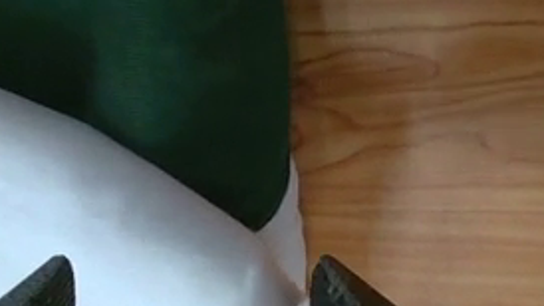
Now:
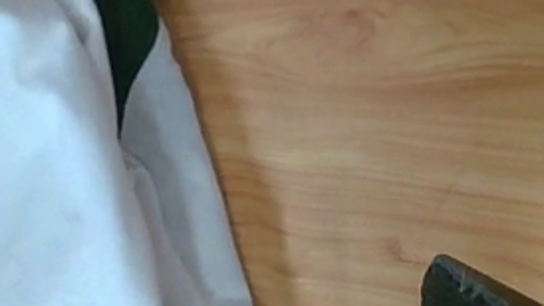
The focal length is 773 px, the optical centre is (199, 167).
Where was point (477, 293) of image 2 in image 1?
on the gripper
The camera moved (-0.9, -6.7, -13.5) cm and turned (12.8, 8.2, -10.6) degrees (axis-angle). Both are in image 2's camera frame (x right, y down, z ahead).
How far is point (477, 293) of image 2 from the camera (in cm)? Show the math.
In image 1: it moves with the camera, so can't triangulate
Depth by eye ≈ 12.2 cm
